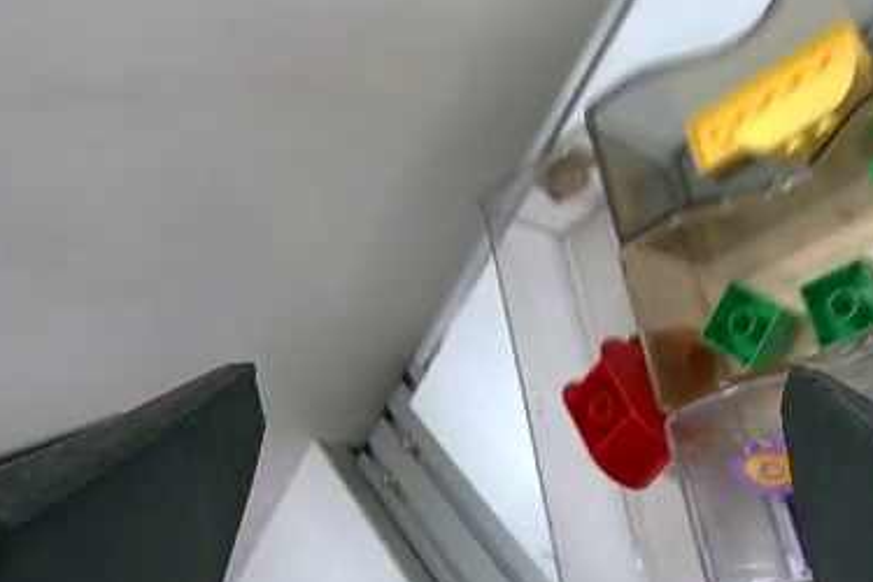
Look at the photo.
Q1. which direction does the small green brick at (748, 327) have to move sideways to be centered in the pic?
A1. left

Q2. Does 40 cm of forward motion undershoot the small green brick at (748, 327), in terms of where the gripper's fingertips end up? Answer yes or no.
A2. no

